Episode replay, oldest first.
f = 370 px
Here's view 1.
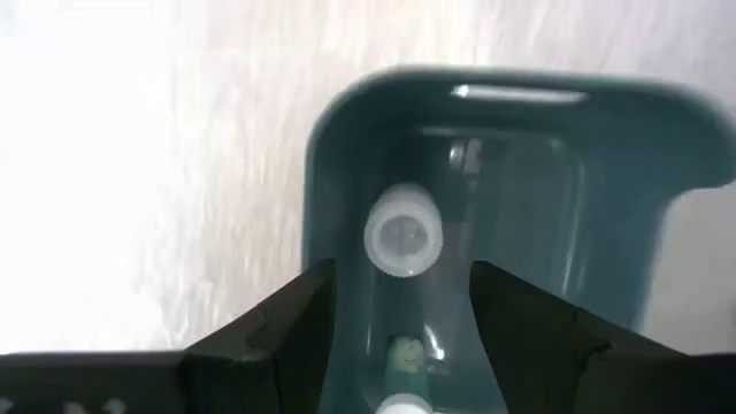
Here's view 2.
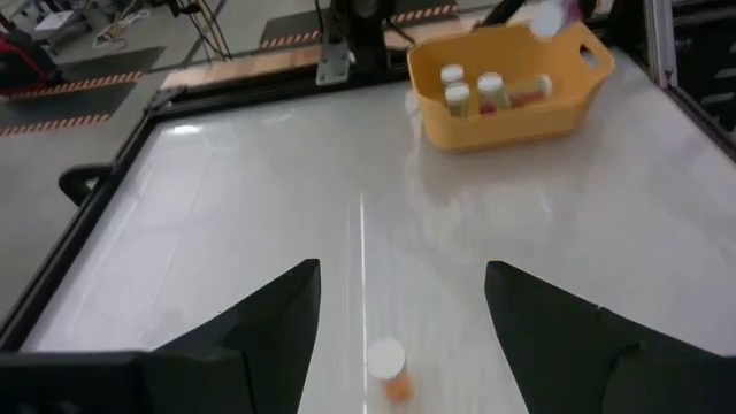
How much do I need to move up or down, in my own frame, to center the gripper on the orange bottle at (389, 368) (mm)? Measured in the wrist cam image, the orange bottle at (389, 368)'s vertical distance from the end effector's aim line is 120 mm down.
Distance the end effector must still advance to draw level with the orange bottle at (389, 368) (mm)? Along where the gripper points, the separation between its tips and the orange bottle at (389, 368) is 92 mm.
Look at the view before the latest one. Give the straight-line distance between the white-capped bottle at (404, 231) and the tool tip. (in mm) The distance from the fingertips to the white-capped bottle at (404, 231) is 48 mm.
